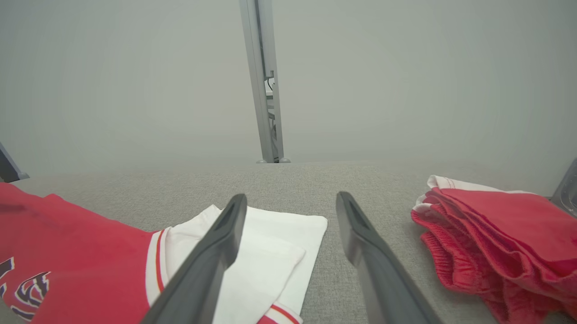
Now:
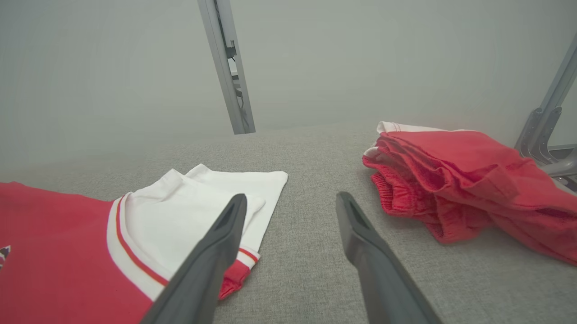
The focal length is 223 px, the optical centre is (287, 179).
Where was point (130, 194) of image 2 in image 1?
[169, 229]
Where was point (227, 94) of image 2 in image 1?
[260, 116]
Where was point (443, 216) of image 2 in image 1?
[510, 299]
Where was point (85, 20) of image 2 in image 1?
[136, 41]
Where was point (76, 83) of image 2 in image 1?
[120, 97]
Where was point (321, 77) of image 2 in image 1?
[355, 110]
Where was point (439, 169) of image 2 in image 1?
[515, 253]
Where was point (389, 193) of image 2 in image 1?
[445, 261]
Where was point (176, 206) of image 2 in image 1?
hidden
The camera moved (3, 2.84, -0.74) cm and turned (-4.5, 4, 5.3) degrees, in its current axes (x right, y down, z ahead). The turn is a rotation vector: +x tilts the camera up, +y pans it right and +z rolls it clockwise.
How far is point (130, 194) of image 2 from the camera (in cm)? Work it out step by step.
Same point in image 1: (169, 229)
Lens distortion: small
Without the rotation = (169, 229) rotated by (4.5, -4, -5.3) degrees = (155, 224)
Disparity in y = 224 - 194 = 30 px
Pixels from centre = 224 - 179 = 45 px
Depth = (focal length · move down - pixels from centre · move ahead) / disparity = (223 · 2.84 - 45 · (-0.74)) / 30 = (633.32 - (-33.3)) / 30 = 666.62 / 30 = 22.2 cm
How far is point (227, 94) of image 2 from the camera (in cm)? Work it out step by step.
Same point in image 1: (260, 116)
Lens distortion: small
Without the rotation = (260, 116) rotated by (4.5, -4, -5.3) degrees = (236, 99)
Disparity in x = 236 - 227 = 9 px, too small to triangulate
Estimated depth ≈ 63.9 cm
